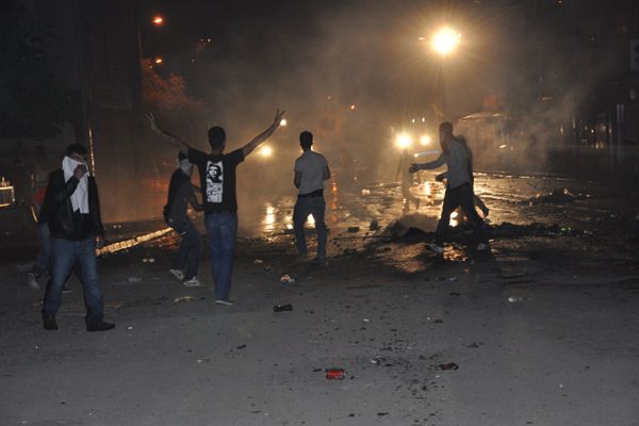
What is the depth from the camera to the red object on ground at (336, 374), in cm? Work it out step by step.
Edges: (325, 373), (345, 373)
Physical span parallel to the image plane: about 12.8 cm
Apparent span = 345 - 325 = 20 px
Focal length: about 820 px
Depth = focal length * physical span / apparent span = 820 * 12.8 / 20 = 524.8 cm
